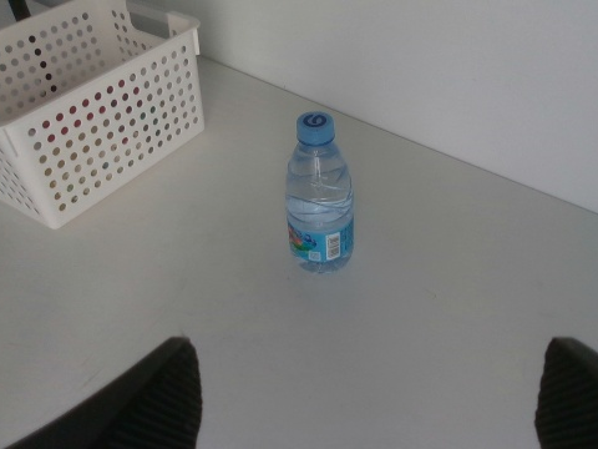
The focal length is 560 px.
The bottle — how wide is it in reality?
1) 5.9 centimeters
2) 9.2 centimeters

1

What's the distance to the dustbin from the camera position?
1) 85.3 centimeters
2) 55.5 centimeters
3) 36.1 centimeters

2

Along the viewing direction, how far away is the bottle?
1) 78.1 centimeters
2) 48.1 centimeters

2

